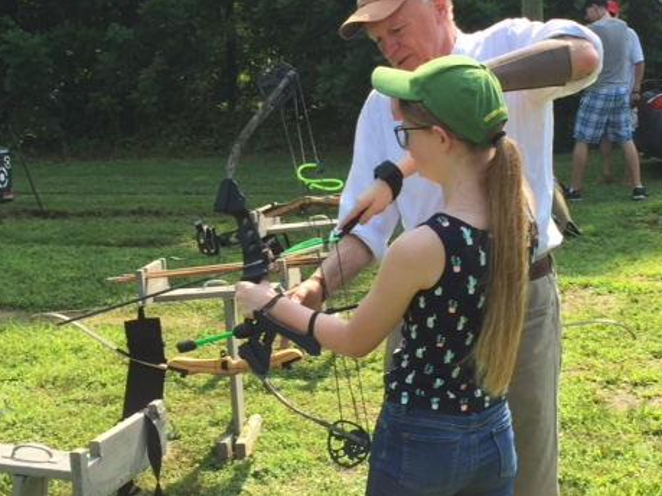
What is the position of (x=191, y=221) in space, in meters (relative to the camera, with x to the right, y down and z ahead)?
(-1.31, -0.25, 10.12)

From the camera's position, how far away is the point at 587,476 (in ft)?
13.7

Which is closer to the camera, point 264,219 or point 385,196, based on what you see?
point 385,196

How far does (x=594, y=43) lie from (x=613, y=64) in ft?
26.3

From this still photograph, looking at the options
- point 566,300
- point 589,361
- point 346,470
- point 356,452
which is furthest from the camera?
point 566,300

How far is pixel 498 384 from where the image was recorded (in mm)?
2332

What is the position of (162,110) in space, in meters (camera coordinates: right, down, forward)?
(-2.75, -2.25, 17.64)

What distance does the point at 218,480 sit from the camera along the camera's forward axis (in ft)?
14.5

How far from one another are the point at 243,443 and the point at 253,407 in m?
0.61

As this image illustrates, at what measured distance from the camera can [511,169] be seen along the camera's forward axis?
2.31 meters

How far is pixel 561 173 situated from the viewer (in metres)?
12.4

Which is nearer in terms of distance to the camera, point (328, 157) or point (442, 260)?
point (442, 260)

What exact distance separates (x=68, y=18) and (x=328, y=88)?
5550 mm

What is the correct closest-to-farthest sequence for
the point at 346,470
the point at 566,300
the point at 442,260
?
the point at 442,260, the point at 346,470, the point at 566,300

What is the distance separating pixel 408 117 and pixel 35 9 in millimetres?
17305

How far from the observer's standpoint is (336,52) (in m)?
15.9

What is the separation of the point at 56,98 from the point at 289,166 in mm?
5392

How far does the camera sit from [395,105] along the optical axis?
2403mm

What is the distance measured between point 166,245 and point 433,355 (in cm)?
686

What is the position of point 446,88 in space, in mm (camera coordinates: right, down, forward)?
(240, -332, 2233)

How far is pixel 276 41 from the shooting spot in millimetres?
16871

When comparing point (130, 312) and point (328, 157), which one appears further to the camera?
point (328, 157)

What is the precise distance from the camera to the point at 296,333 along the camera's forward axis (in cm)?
239
